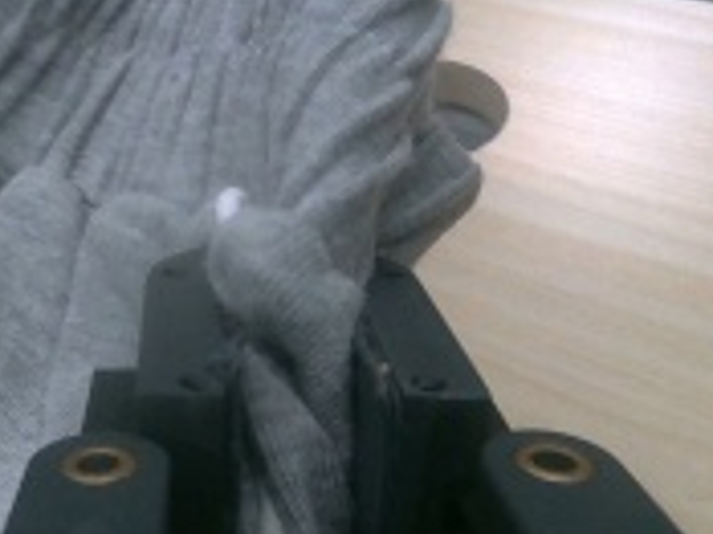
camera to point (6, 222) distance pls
12.6cm.
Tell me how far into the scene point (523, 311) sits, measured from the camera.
25.2cm.
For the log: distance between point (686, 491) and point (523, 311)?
5.9cm.
